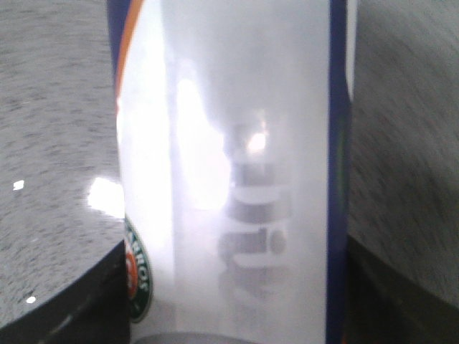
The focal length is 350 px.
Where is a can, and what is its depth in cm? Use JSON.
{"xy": [233, 118], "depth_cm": 8.2}
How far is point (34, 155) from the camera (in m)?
0.228
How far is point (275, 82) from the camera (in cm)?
8.1
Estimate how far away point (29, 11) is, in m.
0.228
